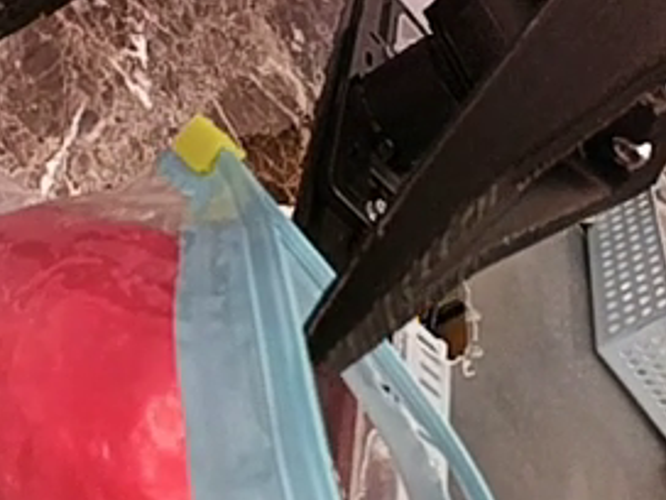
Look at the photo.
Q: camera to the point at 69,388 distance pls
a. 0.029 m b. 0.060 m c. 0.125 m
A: c. 0.125 m
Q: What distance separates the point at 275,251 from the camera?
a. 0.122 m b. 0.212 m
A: a. 0.122 m
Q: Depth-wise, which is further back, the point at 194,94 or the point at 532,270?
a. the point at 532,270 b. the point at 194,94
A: a. the point at 532,270
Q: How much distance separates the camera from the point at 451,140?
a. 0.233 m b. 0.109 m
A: b. 0.109 m
